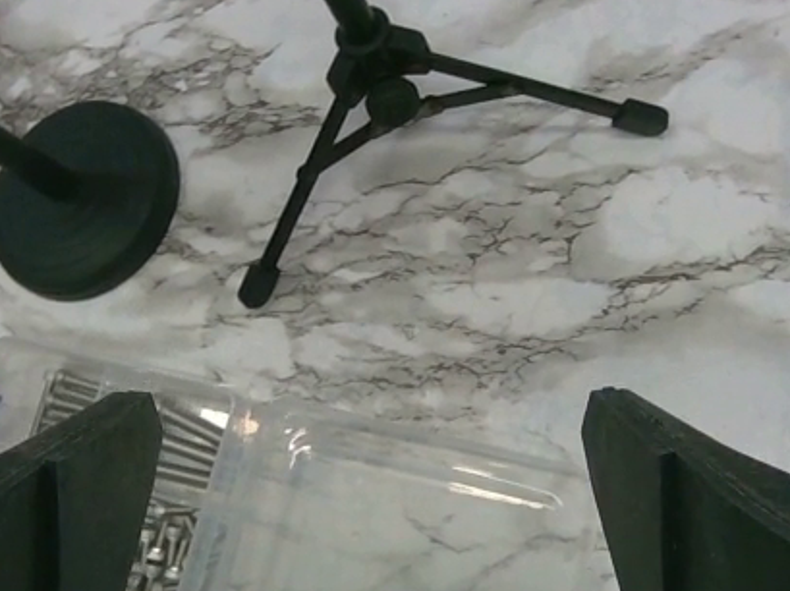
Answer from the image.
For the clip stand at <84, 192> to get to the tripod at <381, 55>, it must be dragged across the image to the right.
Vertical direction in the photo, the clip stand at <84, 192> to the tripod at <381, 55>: up.
